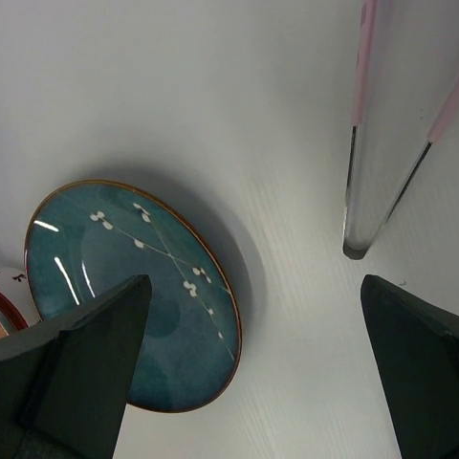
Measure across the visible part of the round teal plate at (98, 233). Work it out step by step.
Real size ≈ 20.7 cm
Edge pixels: (43, 200), (229, 382)
Size in pixels = √((229 - 43)² + (382 - 200)²) = 260 px
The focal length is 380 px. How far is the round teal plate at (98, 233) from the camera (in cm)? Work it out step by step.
Depth = focal length · real size / size in pixels = 380 · 20.7 / 260 = 30.3 cm
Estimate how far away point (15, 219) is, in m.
0.36
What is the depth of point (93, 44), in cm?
26.7
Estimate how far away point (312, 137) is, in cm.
23.4
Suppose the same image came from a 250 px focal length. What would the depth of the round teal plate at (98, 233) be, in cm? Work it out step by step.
Depth = focal length · real size / size in pixels = 250 · 20.7 / 260 = 19.9 cm
